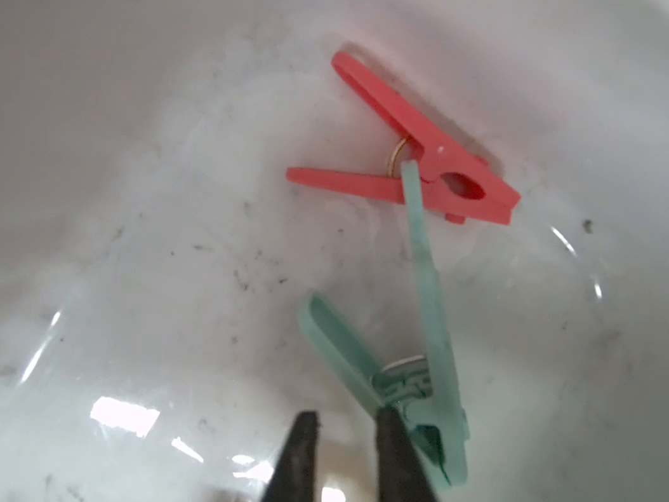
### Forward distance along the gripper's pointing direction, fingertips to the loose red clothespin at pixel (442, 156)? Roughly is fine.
3 centimeters

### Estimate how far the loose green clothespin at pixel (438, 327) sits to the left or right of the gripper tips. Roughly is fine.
2 centimeters to the right

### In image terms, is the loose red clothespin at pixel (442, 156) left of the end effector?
No

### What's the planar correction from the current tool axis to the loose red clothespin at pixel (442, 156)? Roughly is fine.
2 centimeters to the right; 5 centimeters up

